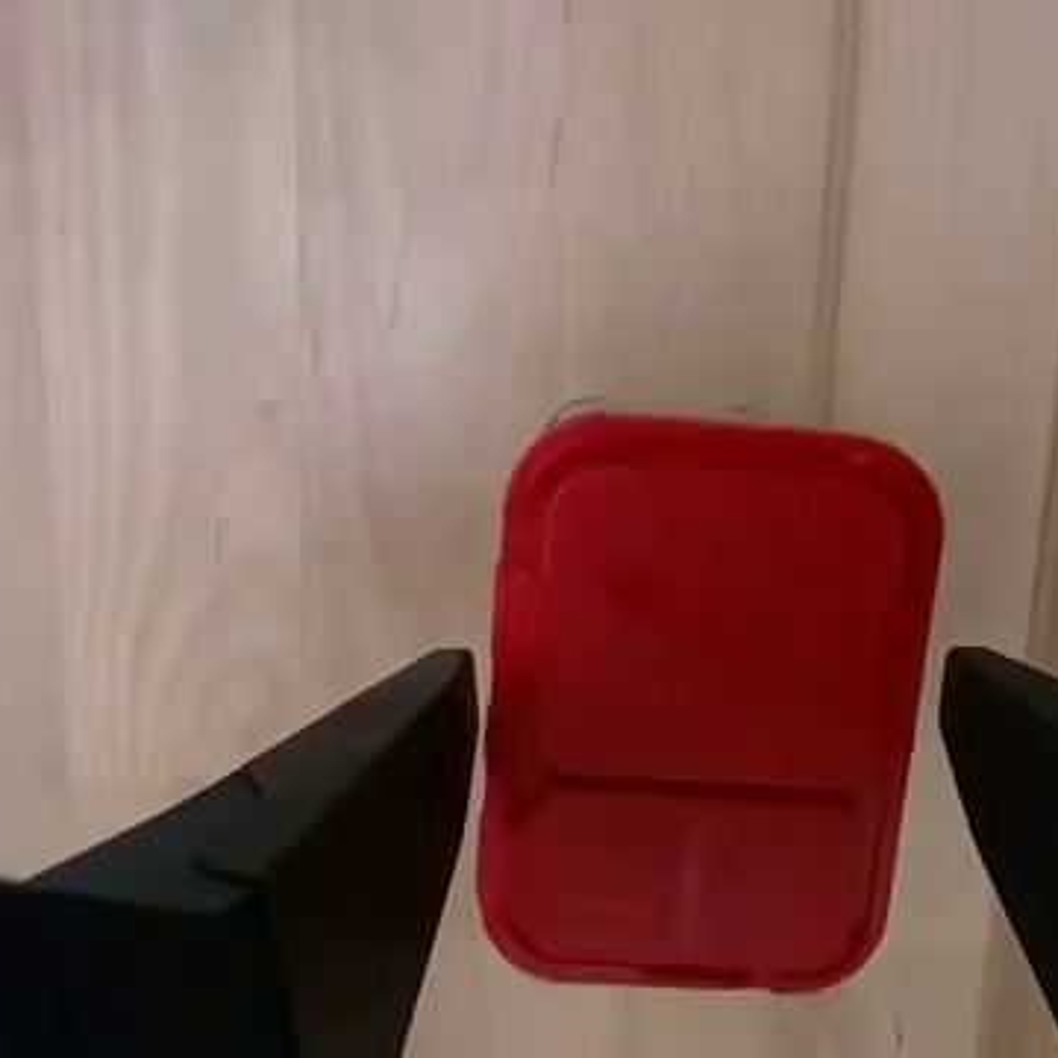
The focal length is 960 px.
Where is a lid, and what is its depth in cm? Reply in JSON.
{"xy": [718, 545], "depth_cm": 10.1}
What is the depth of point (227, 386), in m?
0.176
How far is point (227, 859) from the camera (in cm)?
6.2
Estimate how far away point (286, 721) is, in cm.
18.8
